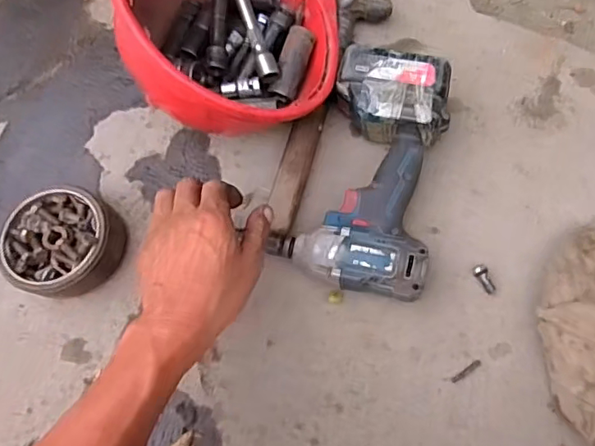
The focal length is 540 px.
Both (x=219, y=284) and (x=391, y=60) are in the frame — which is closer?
(x=219, y=284)

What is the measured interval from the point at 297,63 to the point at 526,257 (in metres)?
0.312

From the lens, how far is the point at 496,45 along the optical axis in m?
0.604

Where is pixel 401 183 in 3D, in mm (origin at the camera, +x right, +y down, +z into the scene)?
(104, -39, 521)

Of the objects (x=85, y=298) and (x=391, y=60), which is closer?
(x=391, y=60)

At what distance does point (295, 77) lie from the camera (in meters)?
0.575

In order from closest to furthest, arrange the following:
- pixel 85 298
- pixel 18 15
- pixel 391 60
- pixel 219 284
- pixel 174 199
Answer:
pixel 219 284
pixel 174 199
pixel 391 60
pixel 85 298
pixel 18 15

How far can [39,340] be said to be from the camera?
576mm

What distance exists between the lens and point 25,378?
562 millimetres

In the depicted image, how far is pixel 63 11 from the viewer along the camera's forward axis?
715 mm

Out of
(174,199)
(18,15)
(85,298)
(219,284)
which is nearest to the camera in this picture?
(219,284)

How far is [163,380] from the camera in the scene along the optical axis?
38.3cm

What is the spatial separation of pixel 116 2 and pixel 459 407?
1.498 feet

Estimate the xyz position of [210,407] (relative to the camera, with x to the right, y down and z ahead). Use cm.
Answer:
(-7.8, 17.3, 52.5)

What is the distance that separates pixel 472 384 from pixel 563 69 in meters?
0.369

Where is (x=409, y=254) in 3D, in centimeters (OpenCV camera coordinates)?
(10.5, 2.9, 48.8)

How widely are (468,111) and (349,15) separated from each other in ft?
0.581

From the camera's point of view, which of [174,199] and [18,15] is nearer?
[174,199]

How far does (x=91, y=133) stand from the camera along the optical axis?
646mm

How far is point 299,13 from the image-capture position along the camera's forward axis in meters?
0.603

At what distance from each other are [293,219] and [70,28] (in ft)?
1.275

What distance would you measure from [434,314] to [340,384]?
11.3 cm

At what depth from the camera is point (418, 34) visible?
62.4 cm
